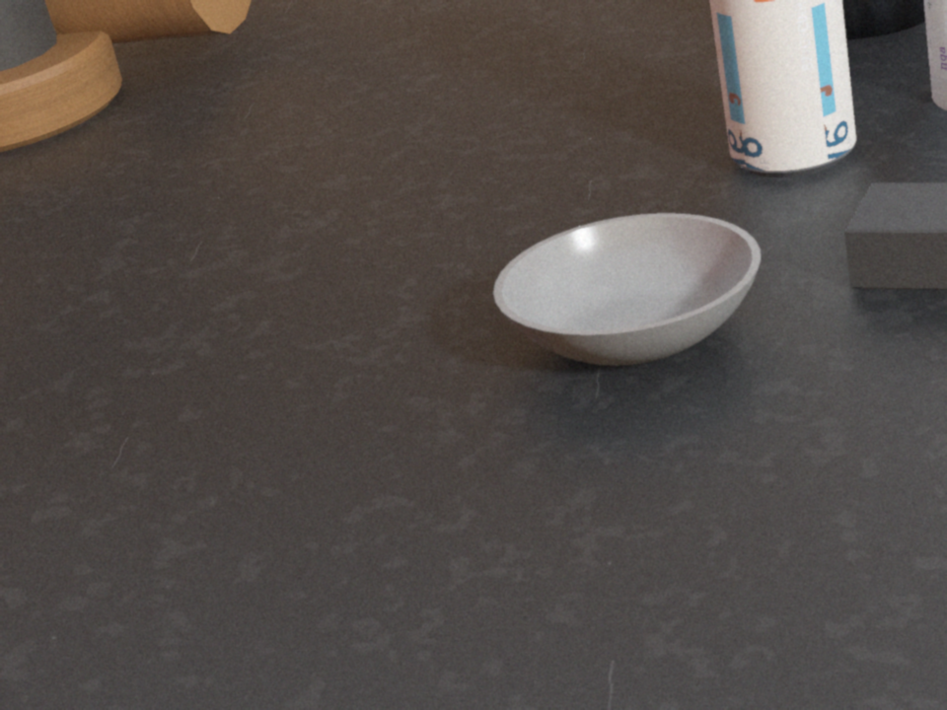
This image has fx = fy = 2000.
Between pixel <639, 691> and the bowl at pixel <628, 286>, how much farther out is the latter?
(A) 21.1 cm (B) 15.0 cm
A
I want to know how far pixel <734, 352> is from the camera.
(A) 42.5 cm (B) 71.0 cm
B
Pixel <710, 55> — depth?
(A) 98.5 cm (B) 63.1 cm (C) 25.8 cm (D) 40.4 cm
A
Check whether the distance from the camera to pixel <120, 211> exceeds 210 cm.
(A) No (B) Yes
A
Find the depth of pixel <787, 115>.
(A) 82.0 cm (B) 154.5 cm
A
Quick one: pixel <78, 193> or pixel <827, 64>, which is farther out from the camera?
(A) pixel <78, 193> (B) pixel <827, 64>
A
